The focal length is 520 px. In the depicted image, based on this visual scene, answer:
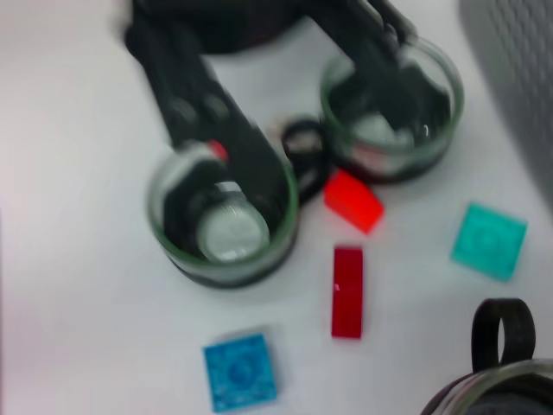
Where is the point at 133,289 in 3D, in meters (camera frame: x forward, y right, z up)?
(0.291, -0.082, -0.044)

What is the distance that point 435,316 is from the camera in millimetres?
277

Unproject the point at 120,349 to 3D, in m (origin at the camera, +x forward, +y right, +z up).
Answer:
(0.277, -0.085, -0.073)

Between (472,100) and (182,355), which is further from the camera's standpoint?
(472,100)

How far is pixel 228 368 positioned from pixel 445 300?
0.119 meters

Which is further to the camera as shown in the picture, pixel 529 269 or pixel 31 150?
pixel 31 150

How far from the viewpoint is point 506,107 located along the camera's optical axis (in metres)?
0.295

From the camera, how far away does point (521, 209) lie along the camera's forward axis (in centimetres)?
29.8

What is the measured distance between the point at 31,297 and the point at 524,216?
0.910ft

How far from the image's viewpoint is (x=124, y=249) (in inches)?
11.85

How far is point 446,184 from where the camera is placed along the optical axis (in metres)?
0.309

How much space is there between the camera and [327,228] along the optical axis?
0.987ft

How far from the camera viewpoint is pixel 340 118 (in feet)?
0.988

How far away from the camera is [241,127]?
0.193 meters

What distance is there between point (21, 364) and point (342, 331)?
0.168m

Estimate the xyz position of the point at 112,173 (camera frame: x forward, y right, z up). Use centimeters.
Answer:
(32.3, -10.4, 2.3)

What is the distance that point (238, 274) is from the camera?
0.257 meters

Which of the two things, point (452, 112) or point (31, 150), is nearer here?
point (452, 112)

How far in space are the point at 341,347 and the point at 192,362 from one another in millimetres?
78

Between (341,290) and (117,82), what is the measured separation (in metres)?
0.205

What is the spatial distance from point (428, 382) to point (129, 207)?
19.2 centimetres
